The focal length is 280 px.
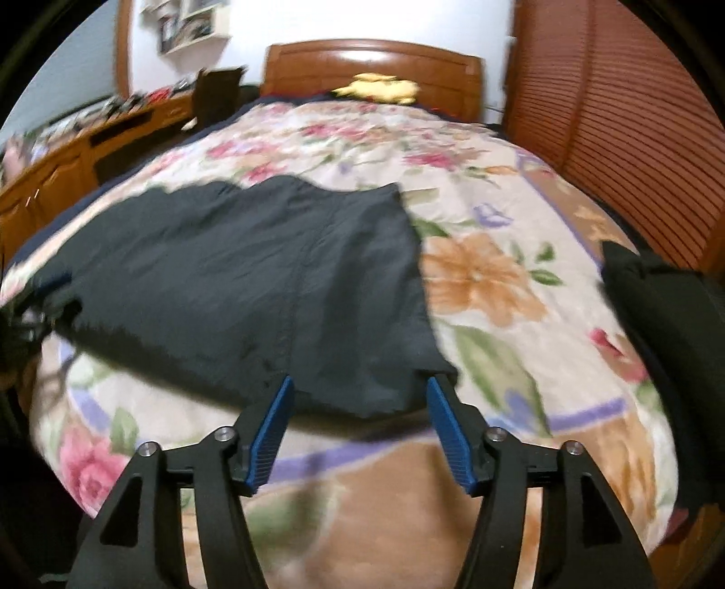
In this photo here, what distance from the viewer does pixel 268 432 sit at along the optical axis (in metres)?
0.08

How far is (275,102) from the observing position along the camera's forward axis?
148.3 cm

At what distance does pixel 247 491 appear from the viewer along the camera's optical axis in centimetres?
6.4

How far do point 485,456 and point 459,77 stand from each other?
207.3 centimetres

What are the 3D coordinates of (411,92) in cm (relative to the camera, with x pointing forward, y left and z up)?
(133.6, -33.1, 131.3)

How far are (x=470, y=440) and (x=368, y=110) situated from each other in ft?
5.68

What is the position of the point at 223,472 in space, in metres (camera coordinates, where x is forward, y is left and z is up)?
(0.063, 0.033, -0.039)

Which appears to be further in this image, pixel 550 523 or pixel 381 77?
pixel 381 77

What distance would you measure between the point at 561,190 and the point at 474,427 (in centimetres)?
69.3

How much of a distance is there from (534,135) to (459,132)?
359 mm

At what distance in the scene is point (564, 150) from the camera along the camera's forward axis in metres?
0.73

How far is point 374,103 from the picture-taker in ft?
4.53

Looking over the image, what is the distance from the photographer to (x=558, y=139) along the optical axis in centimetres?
76.5

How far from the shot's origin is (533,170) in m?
0.60

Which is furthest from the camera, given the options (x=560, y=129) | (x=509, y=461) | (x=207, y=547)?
(x=560, y=129)

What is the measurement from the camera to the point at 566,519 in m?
0.04

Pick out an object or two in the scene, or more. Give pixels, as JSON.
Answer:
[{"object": "desk", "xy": [67, 166]}, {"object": "garment", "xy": [253, 281]}]

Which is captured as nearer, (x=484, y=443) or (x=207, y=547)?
(x=207, y=547)
